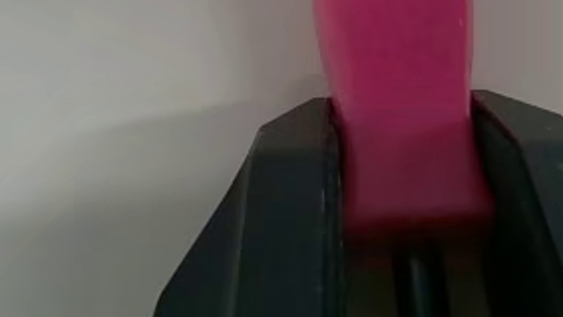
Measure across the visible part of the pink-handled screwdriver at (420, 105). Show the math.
True span ≈ 1.5 cm
Edges: (336, 114), (468, 100)
Span in pixels = √((468 - 336)² + (114 - 100)²) = 133 px
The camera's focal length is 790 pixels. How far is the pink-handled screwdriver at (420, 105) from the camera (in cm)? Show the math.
Depth = focal length · true span / span in pixels = 790 · 1.5 / 133 = 8.9 cm
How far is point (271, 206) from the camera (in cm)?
7.0
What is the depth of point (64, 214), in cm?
9.8
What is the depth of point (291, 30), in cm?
11.1
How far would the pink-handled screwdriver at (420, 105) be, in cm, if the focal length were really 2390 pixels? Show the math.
Depth = focal length · true span / span in pixels = 2390 · 1.5 / 133 = 27.0 cm
